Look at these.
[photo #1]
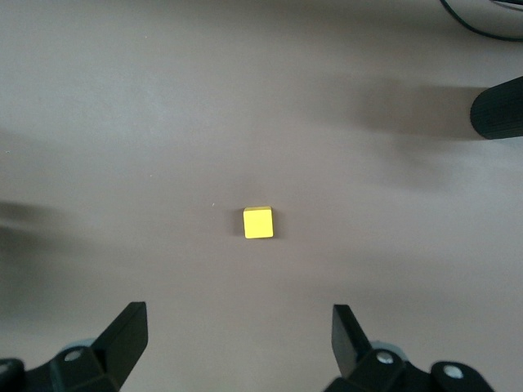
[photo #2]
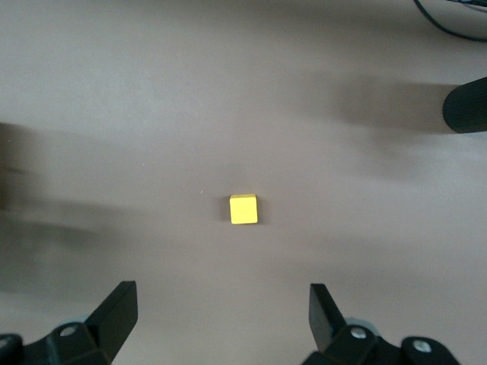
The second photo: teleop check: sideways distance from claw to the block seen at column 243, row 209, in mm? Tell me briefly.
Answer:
About 12mm to the right.
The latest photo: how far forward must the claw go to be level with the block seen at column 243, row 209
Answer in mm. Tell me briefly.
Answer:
I'd say 393mm.
